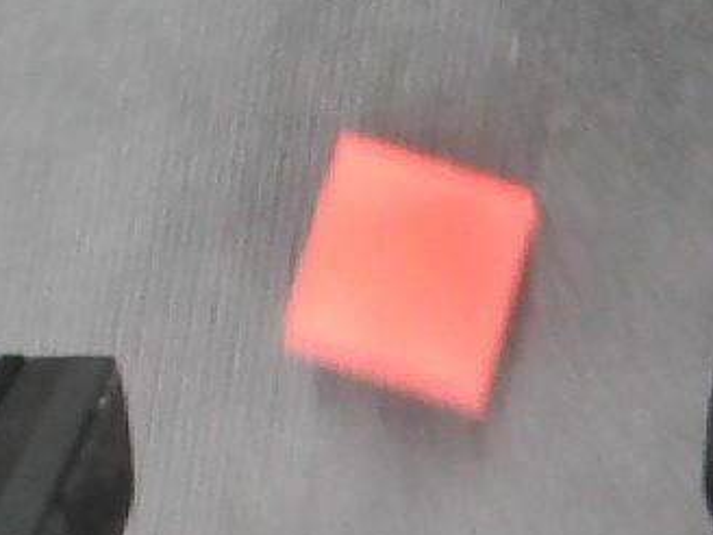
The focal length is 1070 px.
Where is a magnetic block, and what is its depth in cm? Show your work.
Pixel: (414, 257)
Edge pixels: (308, 241), (511, 304)
Span in pixels = sqrt((511 - 308)^2 + (304 - 241)^2) = 213 px
Actual span ≈ 3.5 cm
Distance from the camera = focal length * actual span / span in pixels = 1070 * 3.5 / 213 = 17.6 cm
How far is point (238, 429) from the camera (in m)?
0.212
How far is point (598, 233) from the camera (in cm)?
20.8
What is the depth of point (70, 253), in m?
0.216
